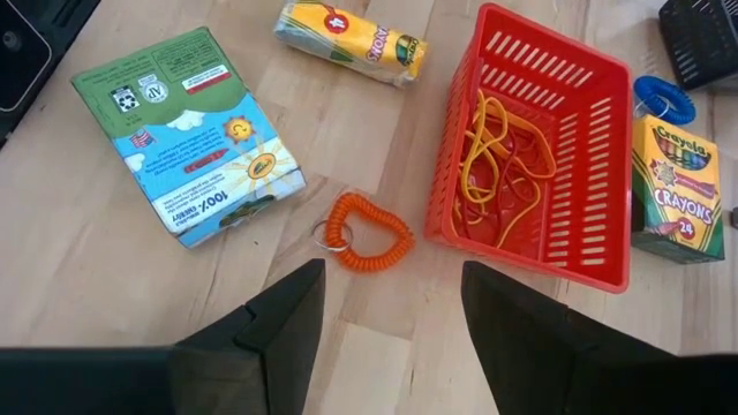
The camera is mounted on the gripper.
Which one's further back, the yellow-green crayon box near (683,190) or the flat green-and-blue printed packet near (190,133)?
The yellow-green crayon box, by depth.

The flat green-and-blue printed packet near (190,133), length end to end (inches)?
Around 4.1 inches long.

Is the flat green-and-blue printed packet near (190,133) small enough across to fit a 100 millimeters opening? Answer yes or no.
yes

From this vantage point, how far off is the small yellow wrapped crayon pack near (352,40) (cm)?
I'd estimate 23.3 centimeters.

